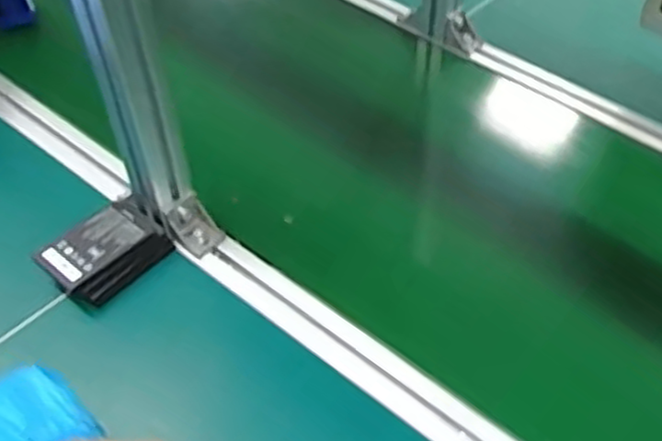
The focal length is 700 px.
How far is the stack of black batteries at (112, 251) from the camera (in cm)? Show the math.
Endpoints: (59, 288), (150, 218)
Actual size: about 10.4 cm
Size in pixels = sqrt((150 - 59)^2 + (288 - 218)^2) = 115 px
Depth = focal length * actual size / size in pixels = 700 * 10.4 / 115 = 63.3 cm
